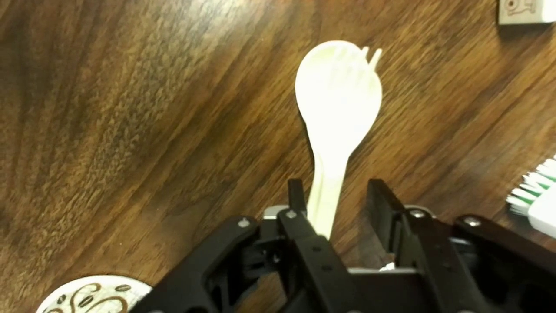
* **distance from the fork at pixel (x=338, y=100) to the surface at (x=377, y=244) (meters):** 0.103
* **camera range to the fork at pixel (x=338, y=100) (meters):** 0.169
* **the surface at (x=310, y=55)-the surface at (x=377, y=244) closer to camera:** surface at (x=310, y=55)
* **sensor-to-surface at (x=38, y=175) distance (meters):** 0.171
